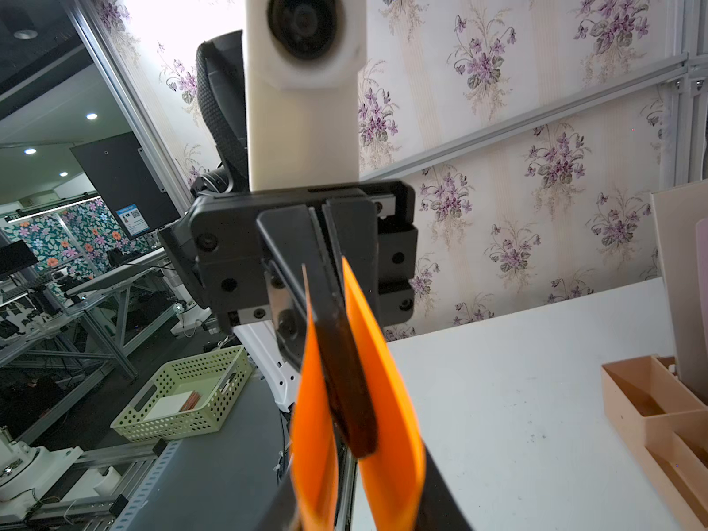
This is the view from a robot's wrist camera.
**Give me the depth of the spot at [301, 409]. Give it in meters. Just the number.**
0.072

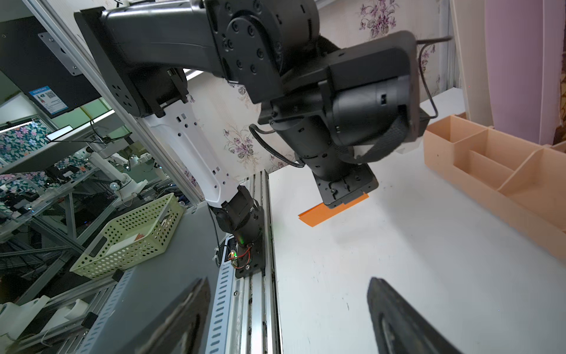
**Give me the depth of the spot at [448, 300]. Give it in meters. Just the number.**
0.272

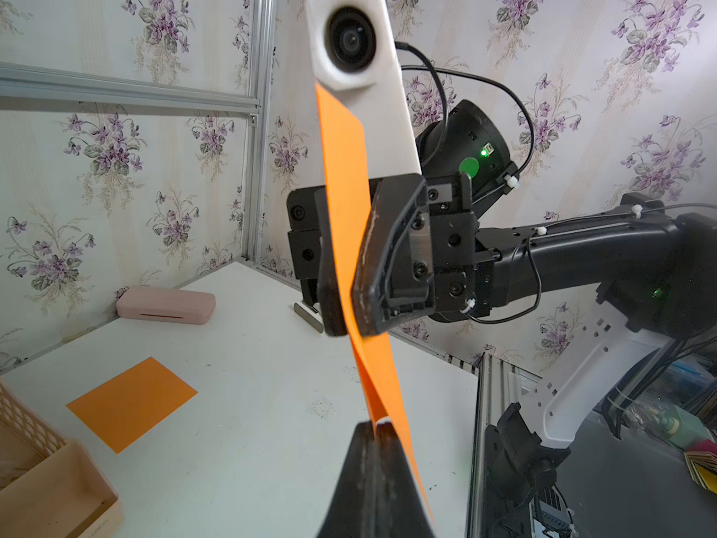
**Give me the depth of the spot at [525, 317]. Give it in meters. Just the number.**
0.708

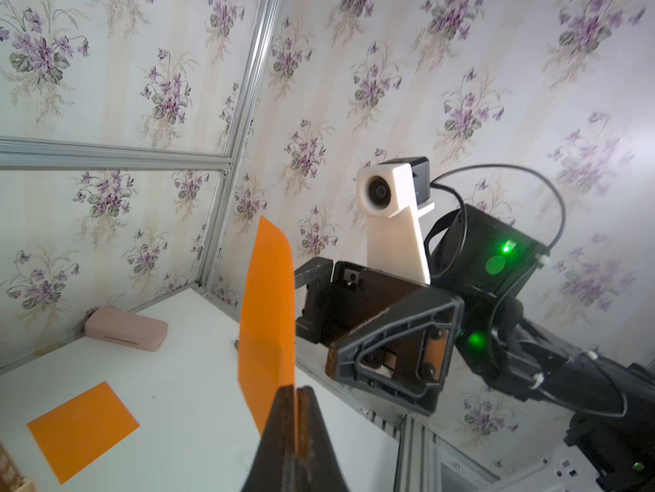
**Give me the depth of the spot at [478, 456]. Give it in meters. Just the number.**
0.747

